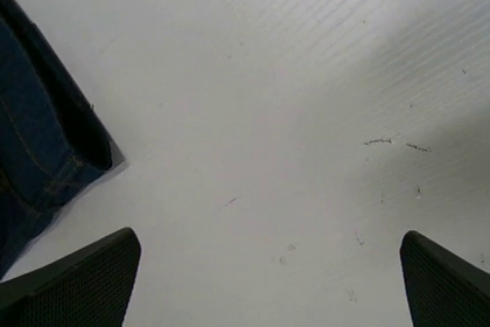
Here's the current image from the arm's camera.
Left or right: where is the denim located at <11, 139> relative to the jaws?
Left.

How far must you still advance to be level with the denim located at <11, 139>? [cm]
Roughly 17.7 cm.

